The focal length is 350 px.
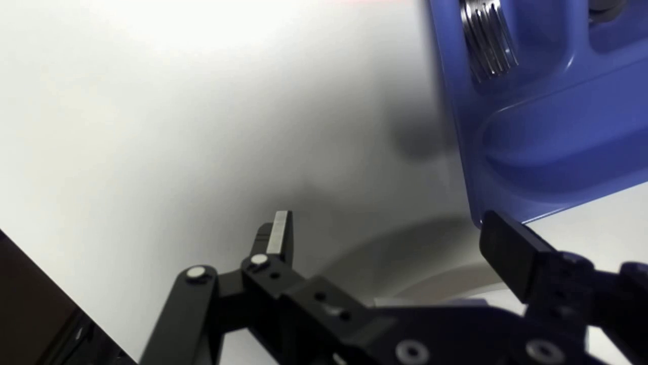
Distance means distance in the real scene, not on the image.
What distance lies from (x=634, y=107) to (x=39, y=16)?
413 millimetres

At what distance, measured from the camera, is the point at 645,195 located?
0.302m

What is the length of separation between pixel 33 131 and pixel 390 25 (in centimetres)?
24.7

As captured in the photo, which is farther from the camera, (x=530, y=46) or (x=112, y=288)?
(x=112, y=288)

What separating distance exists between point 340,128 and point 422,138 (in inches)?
2.51

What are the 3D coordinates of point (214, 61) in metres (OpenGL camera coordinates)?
(-0.068, 0.079, -0.226)

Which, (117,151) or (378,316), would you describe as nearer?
(378,316)

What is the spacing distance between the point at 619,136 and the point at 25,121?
0.433 metres

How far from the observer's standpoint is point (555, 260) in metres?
0.113

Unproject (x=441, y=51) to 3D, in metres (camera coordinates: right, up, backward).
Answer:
(0.069, 0.073, -0.194)

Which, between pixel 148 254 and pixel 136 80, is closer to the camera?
pixel 136 80

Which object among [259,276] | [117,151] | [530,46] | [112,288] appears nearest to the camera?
[259,276]

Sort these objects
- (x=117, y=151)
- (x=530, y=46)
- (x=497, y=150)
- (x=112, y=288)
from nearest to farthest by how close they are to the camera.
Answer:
(x=530, y=46) < (x=117, y=151) < (x=497, y=150) < (x=112, y=288)

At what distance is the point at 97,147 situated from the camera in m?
0.241

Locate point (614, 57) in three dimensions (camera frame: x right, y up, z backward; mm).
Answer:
(175, 74, -205)

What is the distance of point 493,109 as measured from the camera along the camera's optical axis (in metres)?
0.206

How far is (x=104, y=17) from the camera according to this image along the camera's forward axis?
8.26 inches

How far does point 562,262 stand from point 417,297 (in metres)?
0.225

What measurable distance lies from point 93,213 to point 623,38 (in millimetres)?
374

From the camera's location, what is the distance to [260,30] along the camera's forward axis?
8.72 inches

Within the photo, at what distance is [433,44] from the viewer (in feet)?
0.771

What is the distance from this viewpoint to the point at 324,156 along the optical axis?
260mm

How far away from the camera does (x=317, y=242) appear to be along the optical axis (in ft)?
0.952
